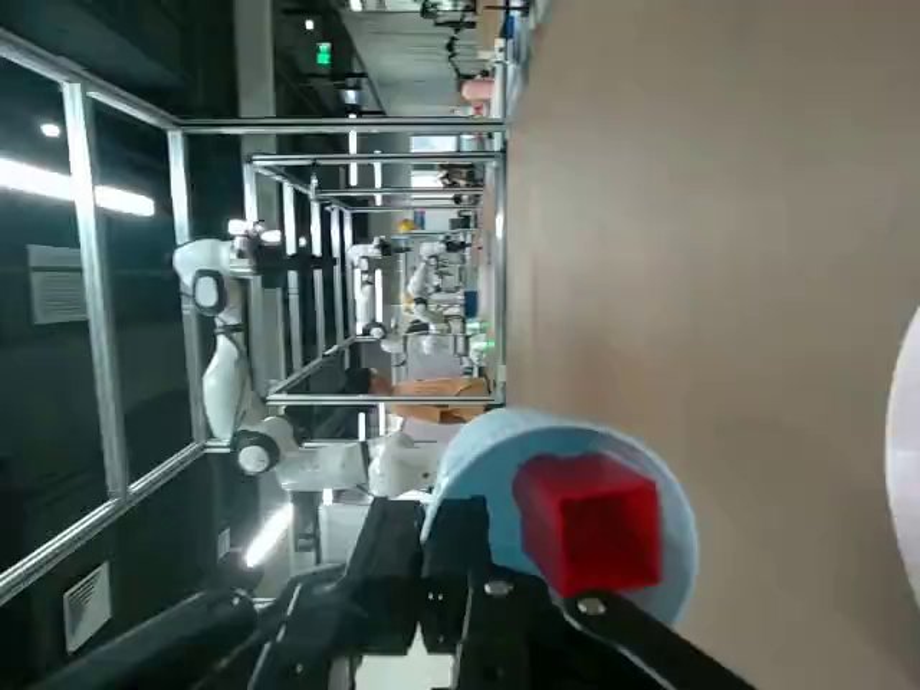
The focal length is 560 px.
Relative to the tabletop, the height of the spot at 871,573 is 0 mm.
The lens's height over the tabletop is 171 mm.
